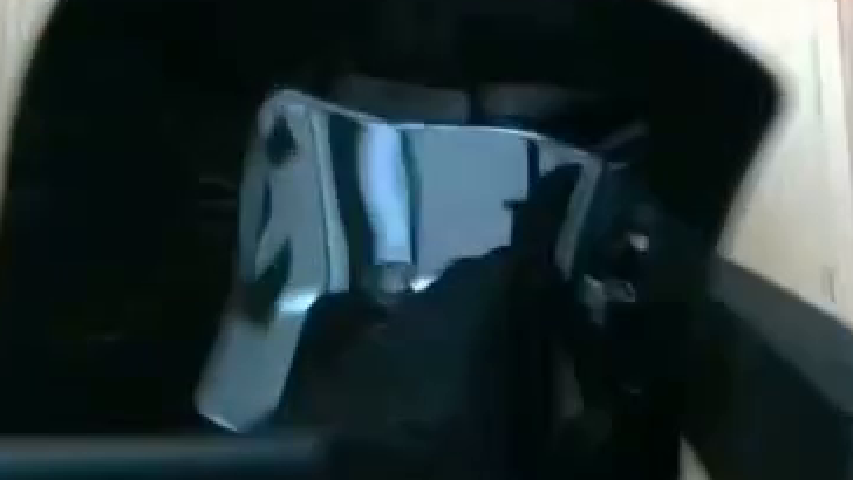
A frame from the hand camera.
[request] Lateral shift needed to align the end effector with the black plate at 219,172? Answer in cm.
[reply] 6 cm left
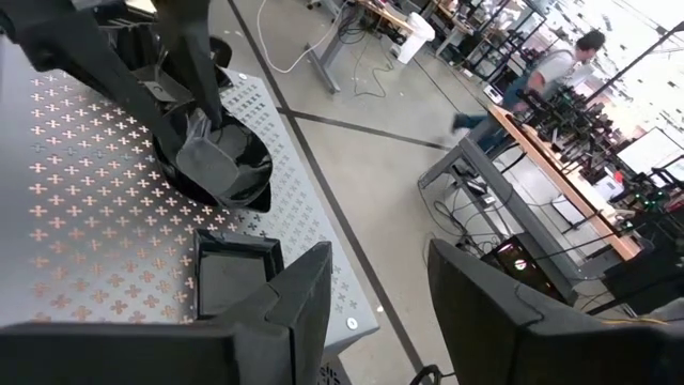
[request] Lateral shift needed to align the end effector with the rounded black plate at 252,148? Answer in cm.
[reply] 8 cm left
